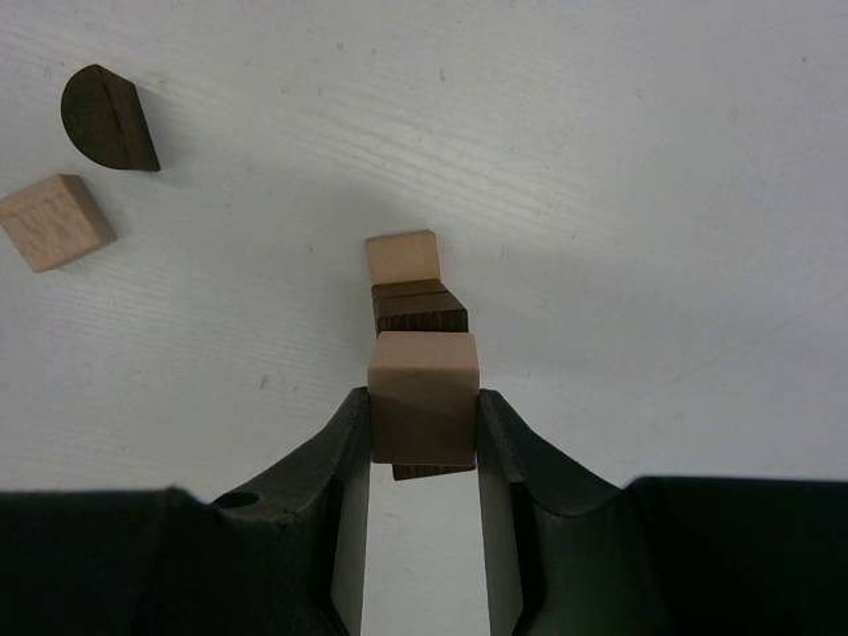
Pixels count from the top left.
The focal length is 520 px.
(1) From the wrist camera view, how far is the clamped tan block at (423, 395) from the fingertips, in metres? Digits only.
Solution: 0.013
